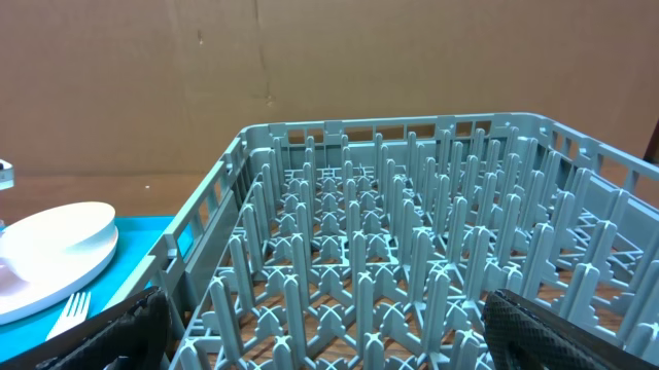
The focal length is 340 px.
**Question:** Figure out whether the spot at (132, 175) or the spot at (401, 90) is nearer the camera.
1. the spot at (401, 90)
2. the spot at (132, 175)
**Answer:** 1

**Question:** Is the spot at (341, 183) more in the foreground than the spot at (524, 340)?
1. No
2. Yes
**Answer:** 1

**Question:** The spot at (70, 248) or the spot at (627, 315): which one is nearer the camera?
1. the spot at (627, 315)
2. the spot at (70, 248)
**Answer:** 1

